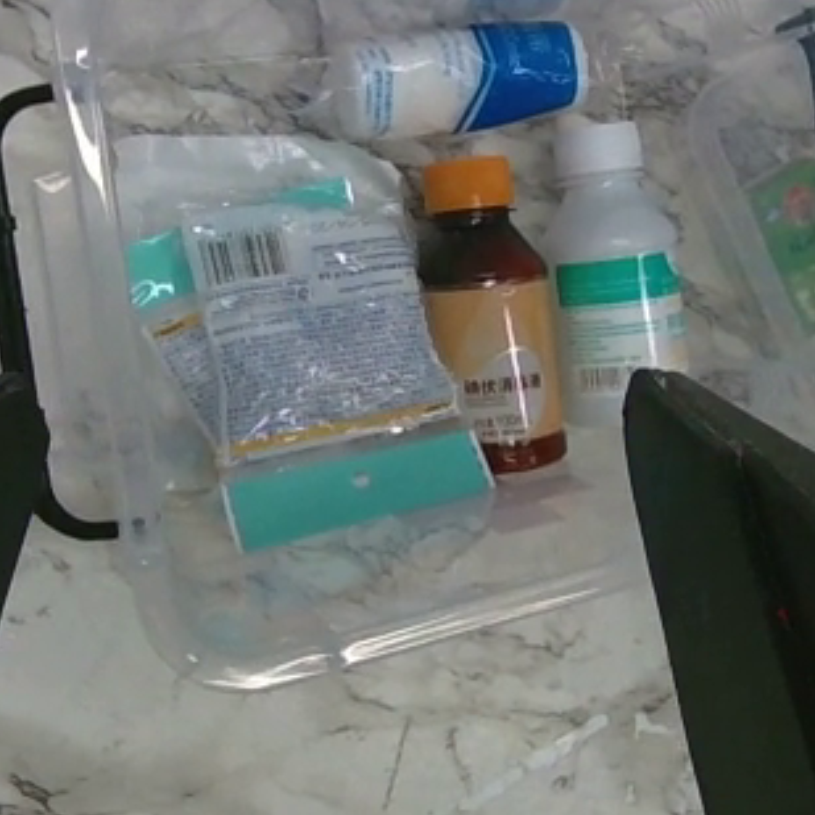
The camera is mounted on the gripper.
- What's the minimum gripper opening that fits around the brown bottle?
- approx. 4.0 cm
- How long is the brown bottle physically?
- approx. 9.8 cm
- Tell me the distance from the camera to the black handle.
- approx. 29.9 cm
